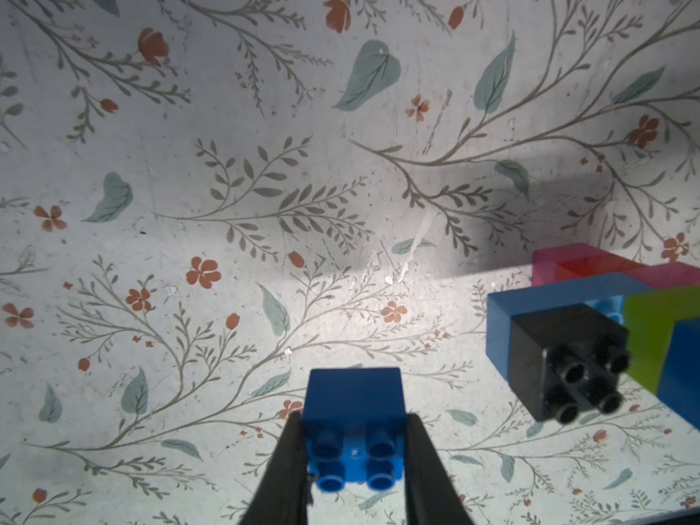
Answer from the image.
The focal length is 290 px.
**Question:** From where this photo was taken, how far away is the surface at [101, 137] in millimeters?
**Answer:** 137 mm, roughly.

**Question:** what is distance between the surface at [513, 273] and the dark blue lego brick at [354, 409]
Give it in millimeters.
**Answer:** Straight line: 129 mm.

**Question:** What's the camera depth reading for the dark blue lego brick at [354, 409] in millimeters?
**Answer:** Somewhere near 89 mm.

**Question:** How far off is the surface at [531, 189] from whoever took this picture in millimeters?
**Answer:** About 153 mm.

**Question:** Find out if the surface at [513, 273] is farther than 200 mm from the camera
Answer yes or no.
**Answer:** no

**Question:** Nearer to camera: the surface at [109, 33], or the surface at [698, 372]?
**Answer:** The surface at [698, 372] sits closer.

